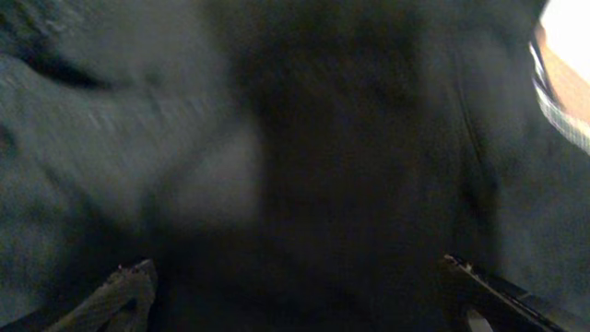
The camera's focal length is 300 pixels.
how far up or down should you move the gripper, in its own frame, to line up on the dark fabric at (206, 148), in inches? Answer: 1.0 in up.
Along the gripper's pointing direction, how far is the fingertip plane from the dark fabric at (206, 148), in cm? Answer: About 4.2 cm.
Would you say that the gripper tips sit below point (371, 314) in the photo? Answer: No.
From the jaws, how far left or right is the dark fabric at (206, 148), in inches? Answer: 1.4 in left.
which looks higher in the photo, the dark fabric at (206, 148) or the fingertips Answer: The dark fabric at (206, 148).
